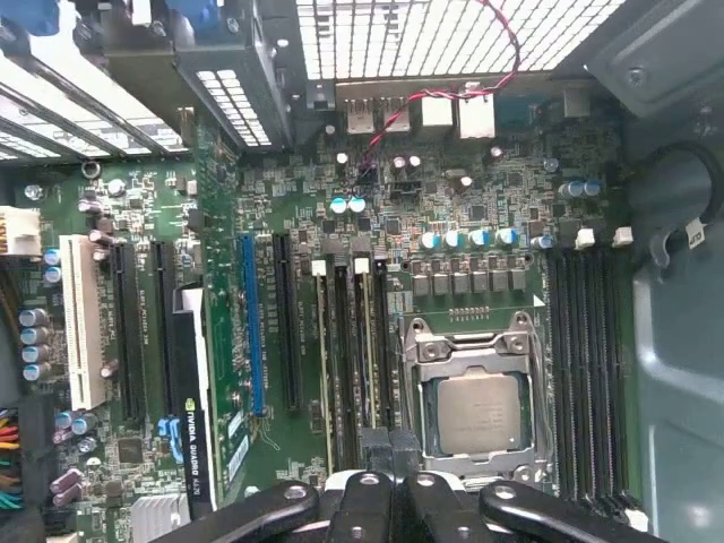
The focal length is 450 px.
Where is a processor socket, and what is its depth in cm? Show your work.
Pixel: (480, 408)
Edge pixels: (472, 334), (480, 480)
Apparent span = √((480 - 472)² + (480 - 334)²) = 146 px
True span ≈ 7.8 cm
Distance = focal length · true span / apparent span = 450 · 7.8 / 146 = 24.0 cm
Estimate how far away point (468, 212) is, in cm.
23.9
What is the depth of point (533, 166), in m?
0.24
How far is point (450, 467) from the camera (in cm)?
23.4
